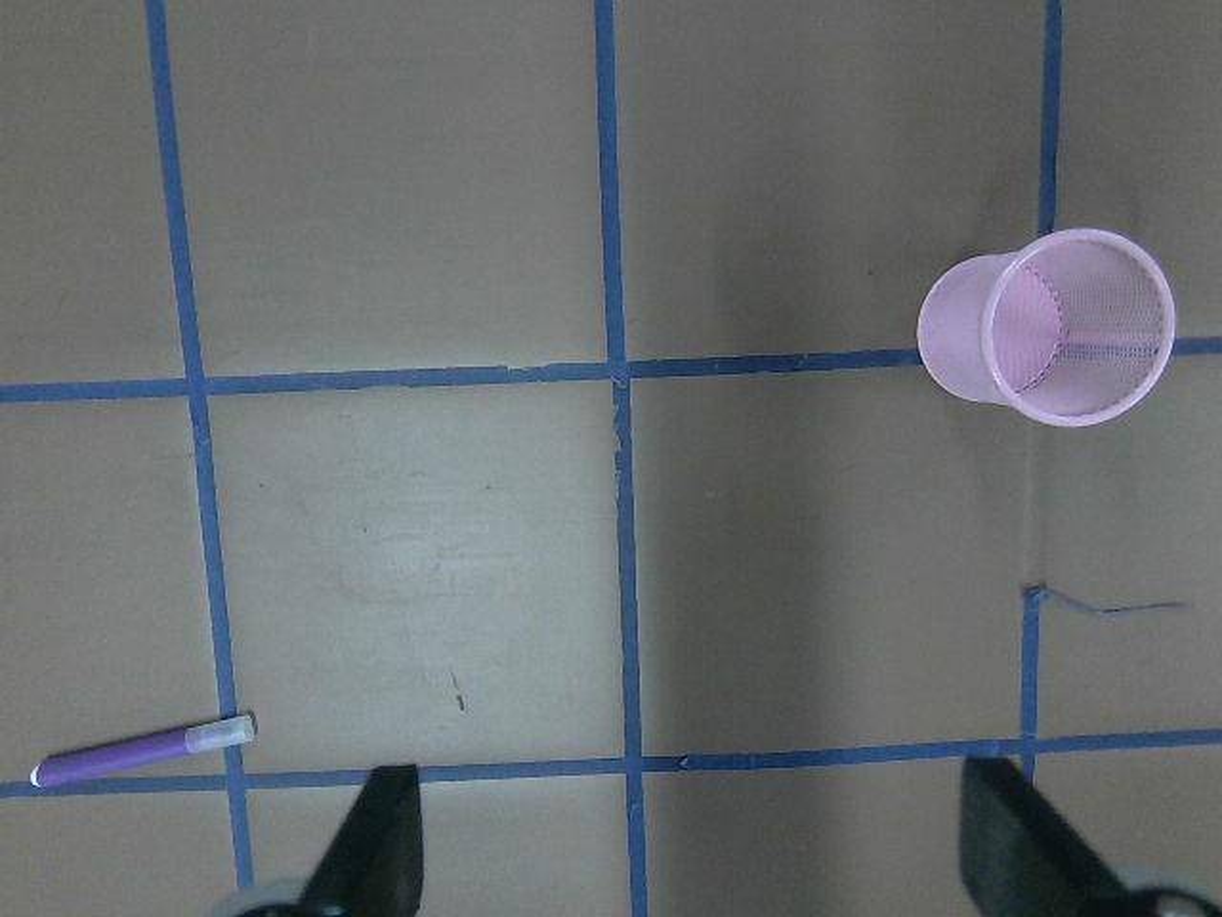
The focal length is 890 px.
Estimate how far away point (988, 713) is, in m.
0.537
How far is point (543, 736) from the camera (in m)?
0.533
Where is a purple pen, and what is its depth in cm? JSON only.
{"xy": [134, 753], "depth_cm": 52.6}
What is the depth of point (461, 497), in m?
0.512
